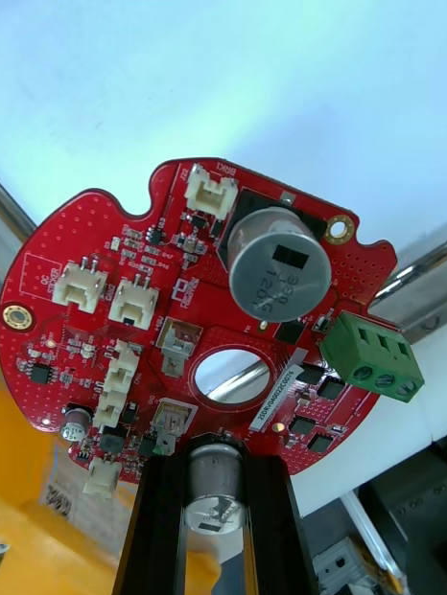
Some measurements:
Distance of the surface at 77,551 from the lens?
15.8 centimetres.

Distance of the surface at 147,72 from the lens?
14.4 centimetres.

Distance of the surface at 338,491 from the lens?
29.2 centimetres.

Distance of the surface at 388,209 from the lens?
19.3 centimetres.

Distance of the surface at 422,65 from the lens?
16.6 centimetres.

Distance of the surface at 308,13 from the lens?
14.8 centimetres.

